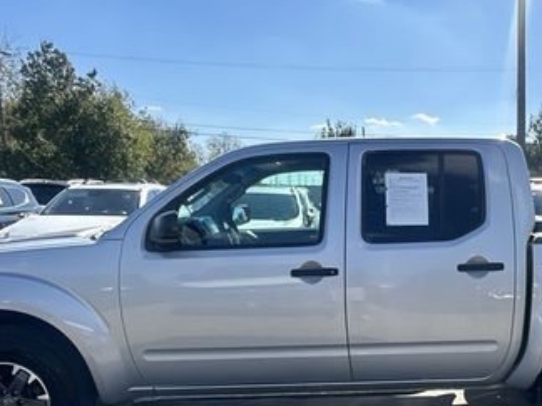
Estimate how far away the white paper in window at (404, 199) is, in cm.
379.9
